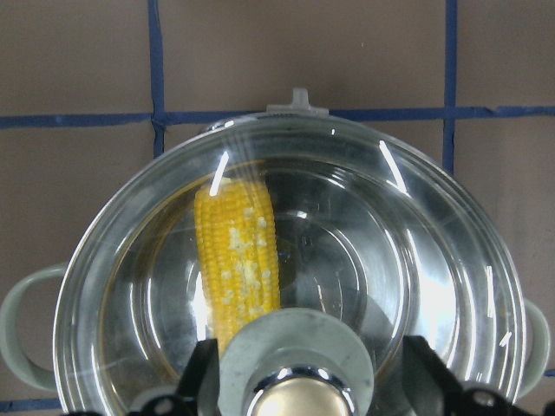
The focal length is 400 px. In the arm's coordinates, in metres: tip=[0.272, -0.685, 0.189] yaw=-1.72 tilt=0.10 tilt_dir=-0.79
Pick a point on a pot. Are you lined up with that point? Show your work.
Pot: at (388, 249)
Spot straight below the gripper: (307, 347)
Error right in the image ≈ 0.075 m
Error up in the image ≈ 0.022 m
Image right, in the arm's axes = (cos(yaw), sin(yaw)) = (cos(-1.72), sin(-1.72)) = (-0.149, -0.989)
Image up, in the arm's axes = (-sin(yaw), cos(yaw)) = (0.989, -0.149)
Move = error right * image right + error up * image up = 0.075 * (-0.149, -0.989) + 0.022 * (0.989, -0.149) = (0.011, -0.077) m
New position = tip + move = (0.272, -0.685) + (0.011, -0.077) = (0.283, -0.762) m
Length of the move = sqrt(0.011^2 + (-0.077)^2) = 0.078 m
Lined up (within 0.02 m)? 0.078 >= 0.02, so no
